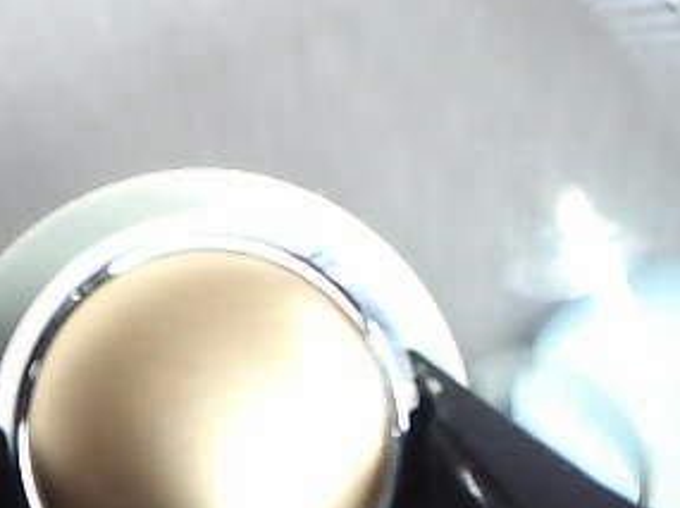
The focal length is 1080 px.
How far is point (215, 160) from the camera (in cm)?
58.0
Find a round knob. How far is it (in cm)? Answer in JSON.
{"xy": [213, 409], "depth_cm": 9.9}
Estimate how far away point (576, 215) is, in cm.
54.7
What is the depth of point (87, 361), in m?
0.103
